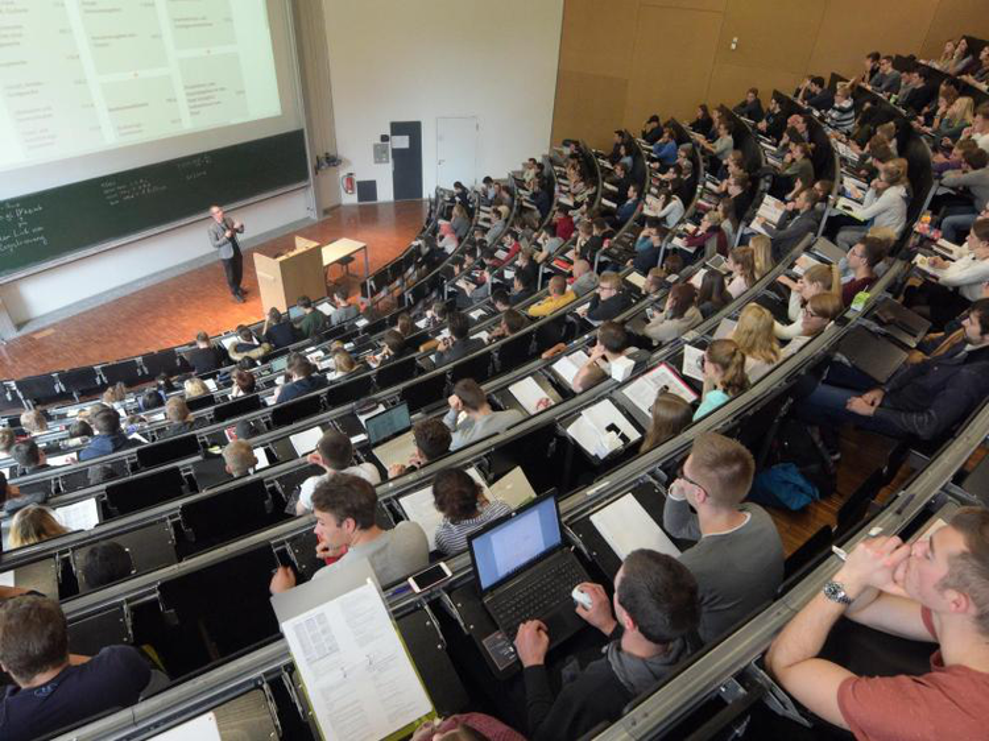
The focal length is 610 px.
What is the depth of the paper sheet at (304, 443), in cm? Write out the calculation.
Edge pixels: (292, 445), (323, 432)
Real span ≈ 25.3 cm
Span in pixels = √((323 − 292)² + (445 − 432)²) = 34 px
Distance = focal length × real span / span in pixels = 610 × 25.3 / 34 = 453.9 cm
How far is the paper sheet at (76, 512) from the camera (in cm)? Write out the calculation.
Edge pixels: (58, 522), (99, 510)
Real span ≈ 27.6 cm
Span in pixels = √((99 − 58)² + (522 − 510)²) = 43 px
Distance = focal length × real span / span in pixels = 610 × 27.6 / 43 = 391.5 cm
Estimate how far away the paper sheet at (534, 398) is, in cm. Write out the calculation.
Edge pixels: (518, 381), (543, 410)
Real span ≈ 28.2 cm
Span in pixels = √((543 − 518)² + (410 − 381)²) = 38 px
Distance = focal length × real span / span in pixels = 610 × 28.2 / 38 = 452.7 cm
